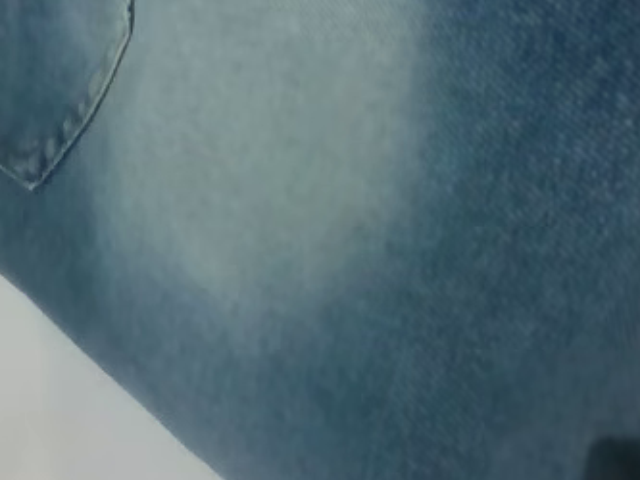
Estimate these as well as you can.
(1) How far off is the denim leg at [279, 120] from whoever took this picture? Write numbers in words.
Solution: two hundred fifty-eight millimetres
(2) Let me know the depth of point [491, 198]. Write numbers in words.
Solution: two hundred twenty-four millimetres
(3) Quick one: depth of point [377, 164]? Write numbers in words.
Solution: two hundred forty millimetres
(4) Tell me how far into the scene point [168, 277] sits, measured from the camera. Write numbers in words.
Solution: two hundred eighty-four millimetres
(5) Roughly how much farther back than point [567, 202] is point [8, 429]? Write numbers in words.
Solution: one hundred forty-two millimetres
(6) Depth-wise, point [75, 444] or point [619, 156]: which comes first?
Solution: point [619, 156]
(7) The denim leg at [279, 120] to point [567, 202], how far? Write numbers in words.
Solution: seventy-two millimetres
